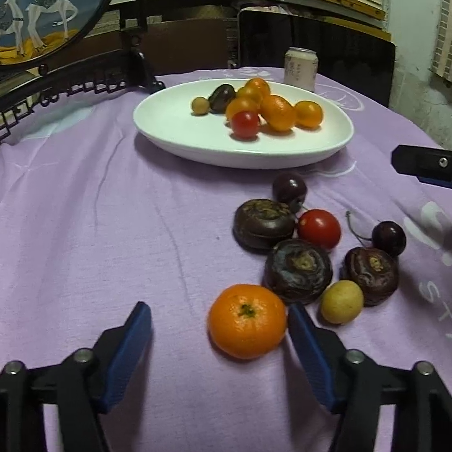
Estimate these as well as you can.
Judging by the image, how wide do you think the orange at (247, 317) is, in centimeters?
Around 3.7 centimeters, I'd say.
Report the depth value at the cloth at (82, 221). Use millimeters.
Looks like 186 millimeters.
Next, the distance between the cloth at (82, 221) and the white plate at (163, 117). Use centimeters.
17.9 centimeters or so.
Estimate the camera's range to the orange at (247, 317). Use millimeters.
It's about 110 millimeters away.
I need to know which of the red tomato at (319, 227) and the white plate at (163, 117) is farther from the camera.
That's the white plate.
